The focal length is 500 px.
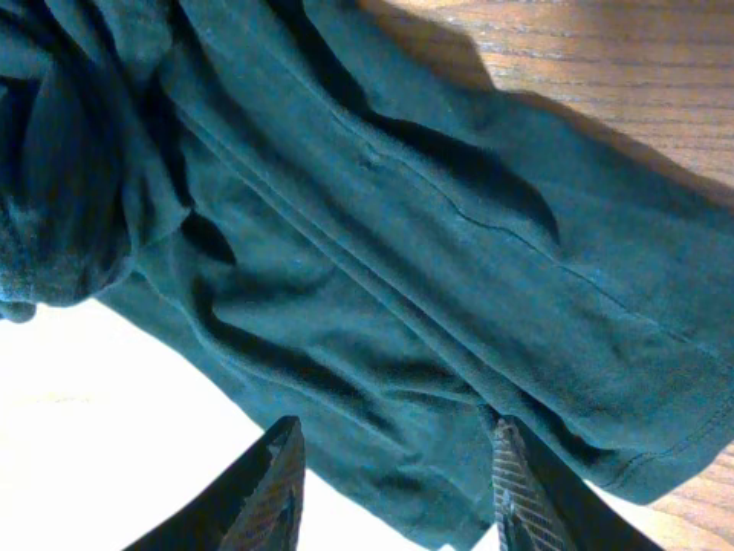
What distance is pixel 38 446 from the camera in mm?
281

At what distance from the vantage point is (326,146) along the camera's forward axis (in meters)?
0.15

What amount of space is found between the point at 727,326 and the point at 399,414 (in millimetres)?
112

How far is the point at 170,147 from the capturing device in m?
0.17

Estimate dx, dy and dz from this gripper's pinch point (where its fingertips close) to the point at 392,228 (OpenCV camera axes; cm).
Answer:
(0.2, -4.9, 6.4)

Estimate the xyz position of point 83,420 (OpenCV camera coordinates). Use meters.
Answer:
(-0.143, 0.073, 0.259)

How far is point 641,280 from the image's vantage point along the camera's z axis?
13.8 centimetres

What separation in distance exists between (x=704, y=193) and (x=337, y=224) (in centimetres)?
10.8

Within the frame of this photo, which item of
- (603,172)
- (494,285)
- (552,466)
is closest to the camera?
(552,466)

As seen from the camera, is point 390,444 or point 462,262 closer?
point 462,262

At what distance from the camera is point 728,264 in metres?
0.13

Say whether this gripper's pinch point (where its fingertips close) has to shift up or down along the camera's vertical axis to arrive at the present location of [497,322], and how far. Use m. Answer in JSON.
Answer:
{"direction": "up", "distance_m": 0.019}

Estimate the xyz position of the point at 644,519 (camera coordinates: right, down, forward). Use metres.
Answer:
(0.107, 0.094, 0.184)

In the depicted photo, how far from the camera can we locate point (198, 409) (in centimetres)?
23.1

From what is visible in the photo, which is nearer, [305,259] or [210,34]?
[210,34]

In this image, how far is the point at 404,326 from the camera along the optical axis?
173 mm

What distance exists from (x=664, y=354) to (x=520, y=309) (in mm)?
45

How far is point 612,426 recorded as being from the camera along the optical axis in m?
0.15

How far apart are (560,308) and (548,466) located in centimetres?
8.7

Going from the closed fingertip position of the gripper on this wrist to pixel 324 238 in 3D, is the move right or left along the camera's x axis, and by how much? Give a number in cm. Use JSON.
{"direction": "left", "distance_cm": 2.0}

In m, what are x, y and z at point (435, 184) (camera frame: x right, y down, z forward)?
(0.020, -0.027, 0.147)

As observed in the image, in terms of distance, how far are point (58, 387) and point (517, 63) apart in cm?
25.5

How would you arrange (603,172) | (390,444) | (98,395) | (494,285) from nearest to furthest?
(603,172) → (494,285) → (390,444) → (98,395)

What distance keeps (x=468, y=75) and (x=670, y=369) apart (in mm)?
107

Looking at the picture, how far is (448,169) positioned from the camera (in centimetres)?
14.4

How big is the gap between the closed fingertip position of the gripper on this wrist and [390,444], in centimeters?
10.4

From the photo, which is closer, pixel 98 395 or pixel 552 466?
pixel 552 466
